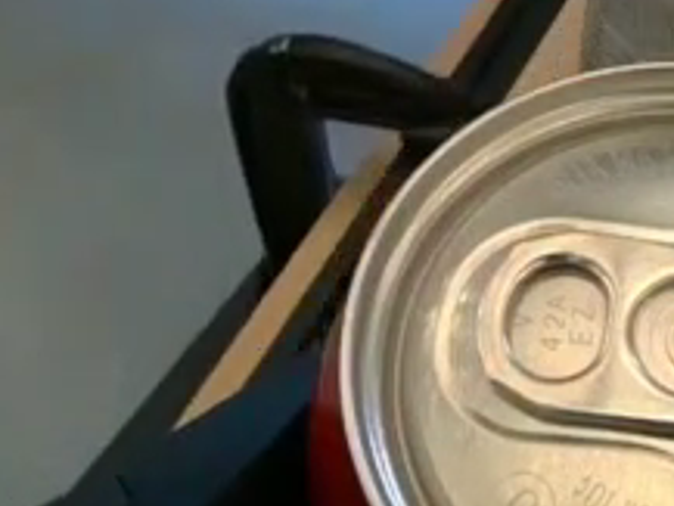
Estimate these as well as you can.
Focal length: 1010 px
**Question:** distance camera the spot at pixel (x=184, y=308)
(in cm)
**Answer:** 130.1 cm or so.

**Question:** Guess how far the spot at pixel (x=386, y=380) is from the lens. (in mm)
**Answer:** It's about 78 mm away.

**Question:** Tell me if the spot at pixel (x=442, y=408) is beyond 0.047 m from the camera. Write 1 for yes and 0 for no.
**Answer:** 1

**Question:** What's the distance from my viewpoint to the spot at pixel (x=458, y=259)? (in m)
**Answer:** It's about 0.083 m away.

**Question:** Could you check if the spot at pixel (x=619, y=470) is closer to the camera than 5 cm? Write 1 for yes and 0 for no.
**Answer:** 0

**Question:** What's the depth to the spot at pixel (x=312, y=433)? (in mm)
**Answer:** It's about 91 mm away.

